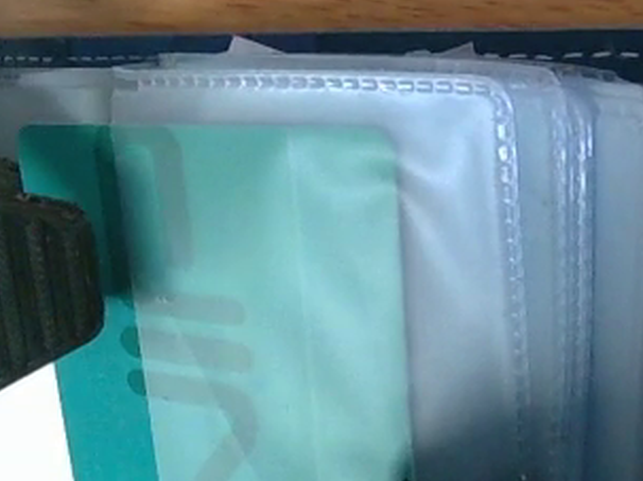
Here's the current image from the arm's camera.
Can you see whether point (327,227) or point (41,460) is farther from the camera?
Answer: point (41,460)
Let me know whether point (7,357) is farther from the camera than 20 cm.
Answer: no
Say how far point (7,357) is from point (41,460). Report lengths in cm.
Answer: 4
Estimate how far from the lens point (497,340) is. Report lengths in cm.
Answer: 8
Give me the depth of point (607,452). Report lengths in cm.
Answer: 8
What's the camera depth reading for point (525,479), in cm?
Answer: 9
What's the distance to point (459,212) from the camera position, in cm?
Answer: 8
